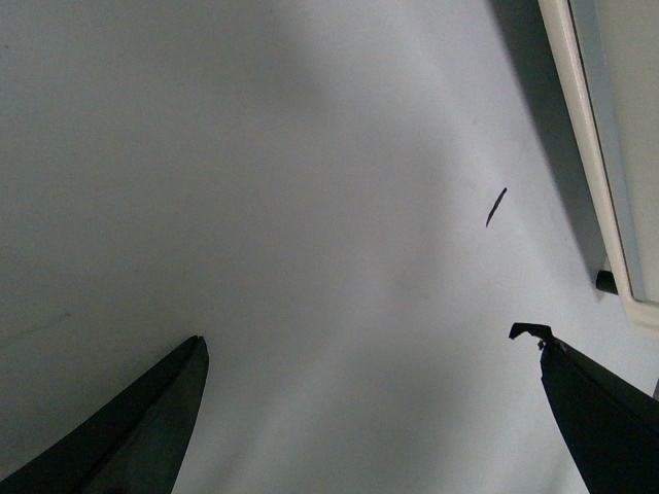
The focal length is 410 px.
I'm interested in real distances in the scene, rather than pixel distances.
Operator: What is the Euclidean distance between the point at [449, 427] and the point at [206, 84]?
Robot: 17.4cm
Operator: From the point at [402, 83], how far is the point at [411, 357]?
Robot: 9.9cm
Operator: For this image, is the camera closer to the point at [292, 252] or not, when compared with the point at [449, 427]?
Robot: yes
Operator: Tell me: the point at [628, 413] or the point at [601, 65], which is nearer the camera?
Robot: the point at [628, 413]
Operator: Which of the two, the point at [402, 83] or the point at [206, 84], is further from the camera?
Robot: the point at [402, 83]
